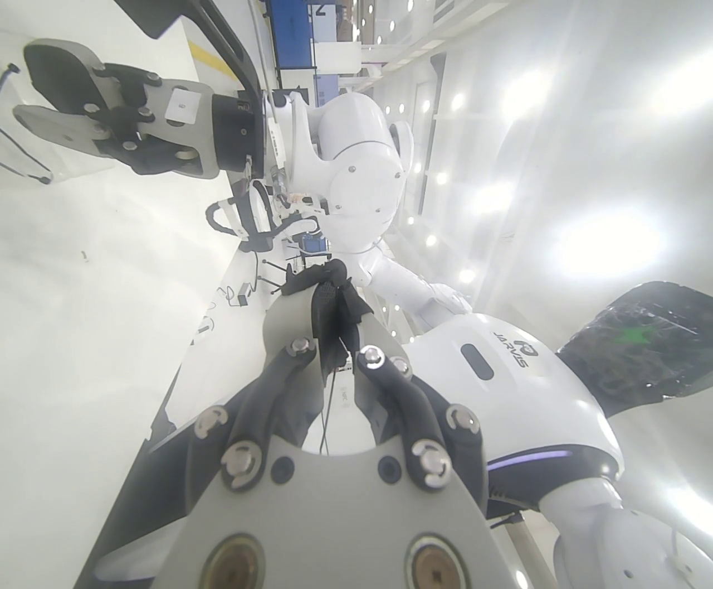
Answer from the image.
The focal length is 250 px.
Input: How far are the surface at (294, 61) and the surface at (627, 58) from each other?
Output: 4890 mm.
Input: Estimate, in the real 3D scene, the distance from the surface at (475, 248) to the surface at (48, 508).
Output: 5420 mm.
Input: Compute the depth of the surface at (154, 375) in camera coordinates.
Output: 339 mm.
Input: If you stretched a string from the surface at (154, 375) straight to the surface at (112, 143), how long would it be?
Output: 288 mm.
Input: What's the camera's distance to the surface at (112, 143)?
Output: 178 mm.
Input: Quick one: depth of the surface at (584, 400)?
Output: 360 mm.
